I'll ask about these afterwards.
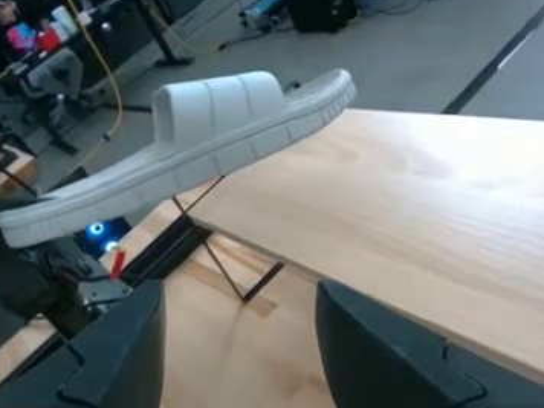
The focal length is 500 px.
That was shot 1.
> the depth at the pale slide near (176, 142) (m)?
0.3 m.
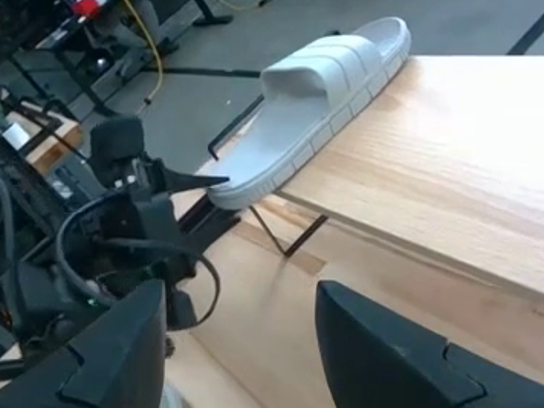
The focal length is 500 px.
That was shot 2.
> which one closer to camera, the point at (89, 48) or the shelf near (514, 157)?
The shelf near (514, 157).
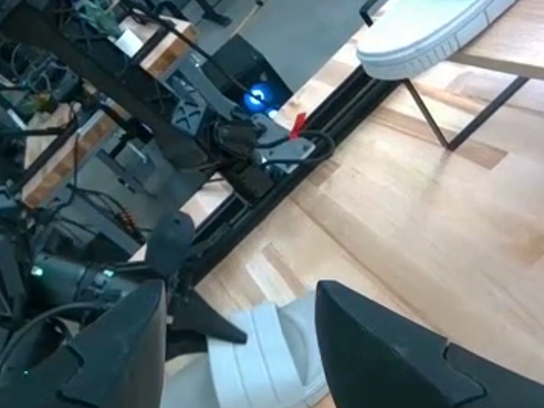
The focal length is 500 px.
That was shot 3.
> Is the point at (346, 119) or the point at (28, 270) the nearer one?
The point at (28, 270).
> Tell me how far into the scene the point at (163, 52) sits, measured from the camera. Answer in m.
1.5 m.
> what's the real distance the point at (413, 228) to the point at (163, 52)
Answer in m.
1.2 m.
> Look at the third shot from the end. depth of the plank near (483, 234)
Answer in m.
0.3 m.
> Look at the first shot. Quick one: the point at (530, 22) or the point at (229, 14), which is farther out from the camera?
The point at (229, 14).
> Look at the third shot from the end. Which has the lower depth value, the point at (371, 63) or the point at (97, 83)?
The point at (371, 63).
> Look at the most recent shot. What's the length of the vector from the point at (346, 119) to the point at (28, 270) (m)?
0.4 m.
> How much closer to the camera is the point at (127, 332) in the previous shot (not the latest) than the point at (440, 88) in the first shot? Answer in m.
2.4 m.
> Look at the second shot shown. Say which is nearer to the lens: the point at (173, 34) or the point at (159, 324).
The point at (159, 324).
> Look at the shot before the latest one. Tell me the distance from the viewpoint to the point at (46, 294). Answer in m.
0.3 m.
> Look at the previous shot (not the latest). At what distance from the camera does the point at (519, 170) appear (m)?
0.3 m.
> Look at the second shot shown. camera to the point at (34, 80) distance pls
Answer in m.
4.4 m.
